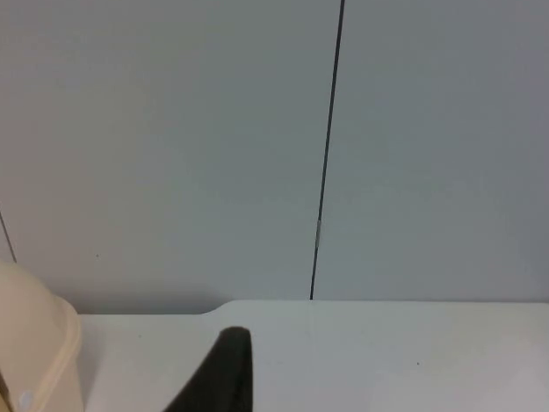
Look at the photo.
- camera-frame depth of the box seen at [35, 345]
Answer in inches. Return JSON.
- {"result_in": 18.7}
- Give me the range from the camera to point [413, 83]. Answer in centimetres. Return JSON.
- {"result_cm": 56.6}
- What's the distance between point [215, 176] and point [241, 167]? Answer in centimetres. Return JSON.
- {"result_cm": 3.3}
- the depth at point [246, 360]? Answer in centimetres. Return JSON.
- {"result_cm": 9.6}
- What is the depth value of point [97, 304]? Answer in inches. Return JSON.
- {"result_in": 29.9}
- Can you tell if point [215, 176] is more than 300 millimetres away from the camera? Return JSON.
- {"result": true}
